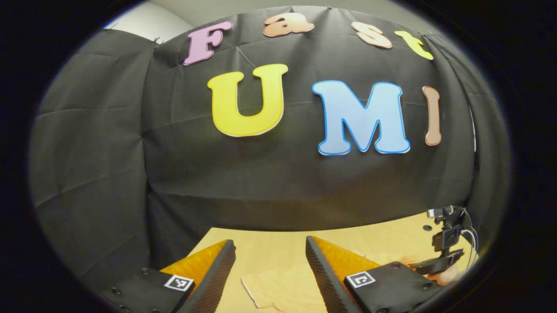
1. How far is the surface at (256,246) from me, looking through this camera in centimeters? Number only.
54.9
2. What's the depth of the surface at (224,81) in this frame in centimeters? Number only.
67.3
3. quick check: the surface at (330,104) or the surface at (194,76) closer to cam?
surface at (330,104)
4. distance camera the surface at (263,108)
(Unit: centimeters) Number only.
64.3
